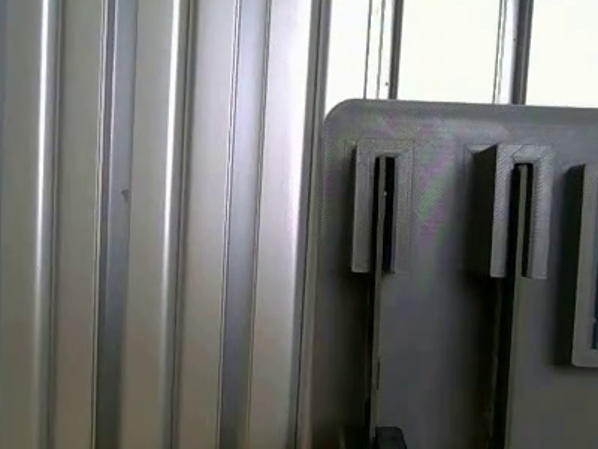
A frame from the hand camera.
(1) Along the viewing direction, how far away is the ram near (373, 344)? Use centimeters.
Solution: ~17.1 centimeters
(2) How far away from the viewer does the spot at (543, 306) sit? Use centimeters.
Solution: ~17.4 centimeters
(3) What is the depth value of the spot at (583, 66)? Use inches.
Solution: ~7.1 inches
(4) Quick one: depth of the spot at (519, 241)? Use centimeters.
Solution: ~15.4 centimeters
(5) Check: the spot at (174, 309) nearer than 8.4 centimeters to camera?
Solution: No
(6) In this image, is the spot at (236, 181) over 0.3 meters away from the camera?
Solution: No
